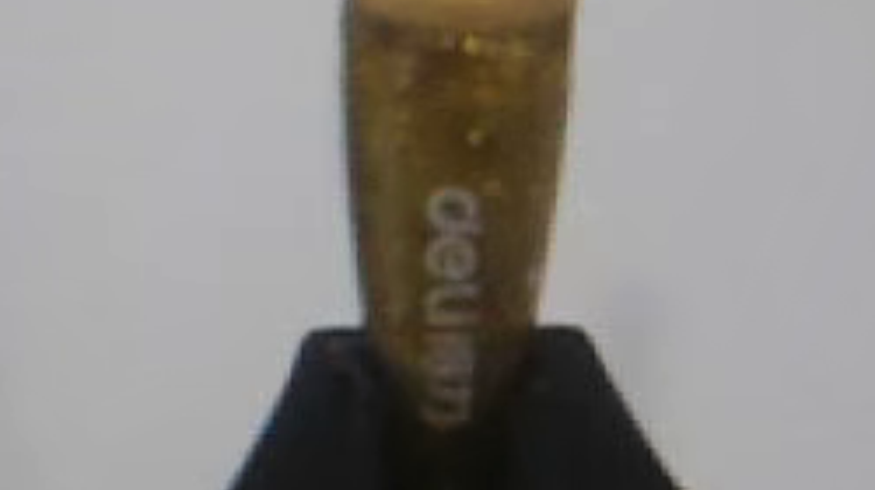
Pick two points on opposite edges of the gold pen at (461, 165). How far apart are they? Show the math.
Actual size ≈ 1.3 cm
Opposite edges: (352, 160), (555, 170)
Apparent size = √((555 − 352)² + (170 − 160)²) = 203 px
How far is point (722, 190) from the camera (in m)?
0.393
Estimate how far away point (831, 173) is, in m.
0.397
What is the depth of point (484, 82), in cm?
10.4
